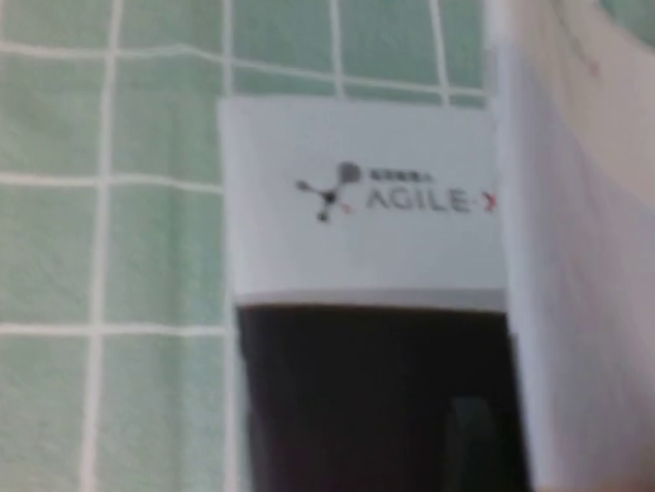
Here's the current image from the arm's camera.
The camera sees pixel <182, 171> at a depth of 0.192 m.
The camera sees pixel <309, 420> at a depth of 0.165 m.
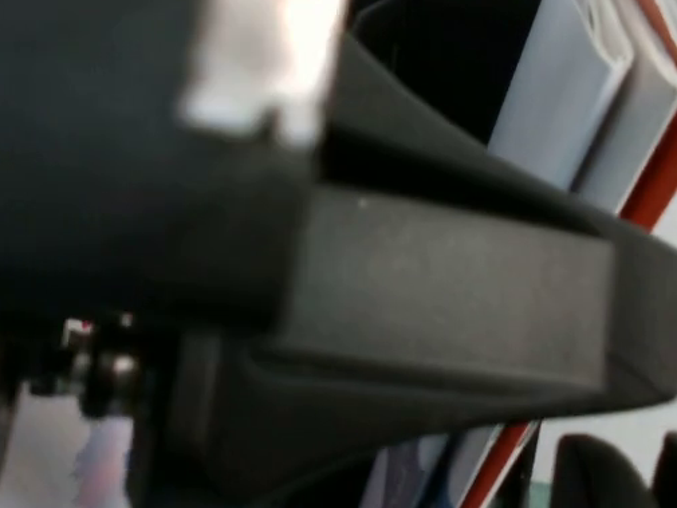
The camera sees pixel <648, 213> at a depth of 0.140 m.
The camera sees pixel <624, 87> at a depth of 0.144 m.
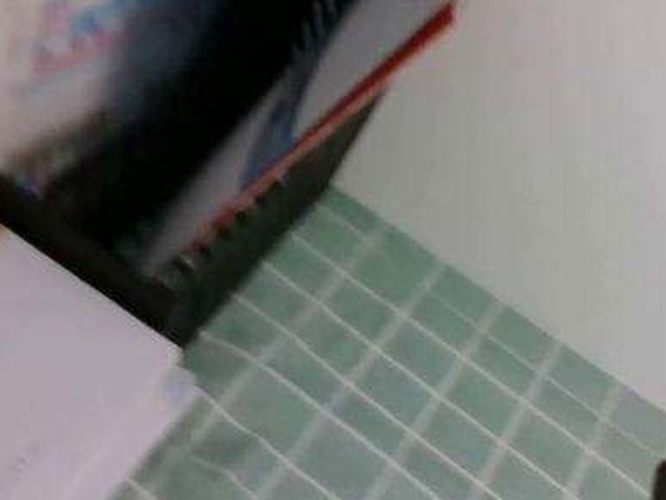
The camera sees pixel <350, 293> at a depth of 0.661 m.
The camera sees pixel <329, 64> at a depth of 0.536 m.
